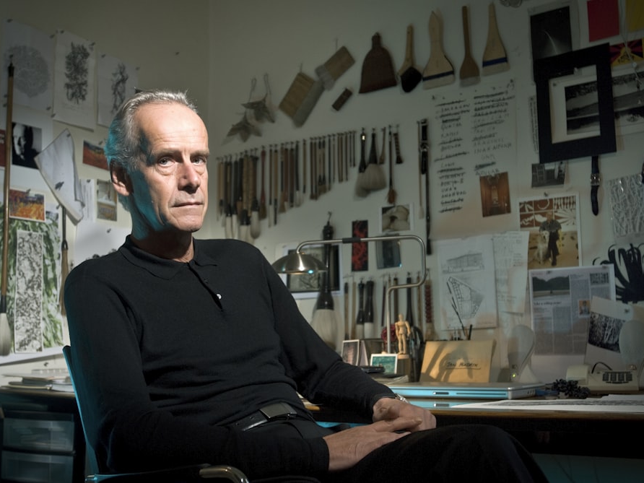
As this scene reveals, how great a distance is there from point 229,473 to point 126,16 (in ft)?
10.2

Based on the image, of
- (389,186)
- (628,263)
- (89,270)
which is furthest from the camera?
(389,186)

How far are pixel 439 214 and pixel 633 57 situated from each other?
1.01m

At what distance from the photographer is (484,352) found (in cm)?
279

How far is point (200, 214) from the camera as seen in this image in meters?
1.74

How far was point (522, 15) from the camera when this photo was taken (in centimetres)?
315

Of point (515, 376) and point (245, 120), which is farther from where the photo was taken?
point (245, 120)

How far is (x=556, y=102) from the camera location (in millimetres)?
3019

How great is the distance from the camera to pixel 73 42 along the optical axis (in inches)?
136

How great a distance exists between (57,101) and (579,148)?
2293 mm

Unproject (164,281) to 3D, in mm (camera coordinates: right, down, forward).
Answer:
(-359, 90, 1666)

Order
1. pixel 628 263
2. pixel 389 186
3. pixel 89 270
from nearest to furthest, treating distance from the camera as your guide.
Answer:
pixel 89 270, pixel 628 263, pixel 389 186

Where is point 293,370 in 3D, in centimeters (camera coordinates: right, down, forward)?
(-7, 32, 183)

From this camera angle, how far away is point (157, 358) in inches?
61.4

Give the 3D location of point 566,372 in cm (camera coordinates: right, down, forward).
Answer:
(93, 50, 280)

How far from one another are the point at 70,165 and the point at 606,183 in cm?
233

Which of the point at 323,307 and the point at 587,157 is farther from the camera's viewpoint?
the point at 323,307

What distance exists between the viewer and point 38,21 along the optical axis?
3.30m

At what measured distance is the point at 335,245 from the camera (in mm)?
3616

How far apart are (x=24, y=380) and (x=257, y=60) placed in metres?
2.12

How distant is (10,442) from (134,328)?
162cm

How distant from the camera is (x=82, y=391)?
1484 mm
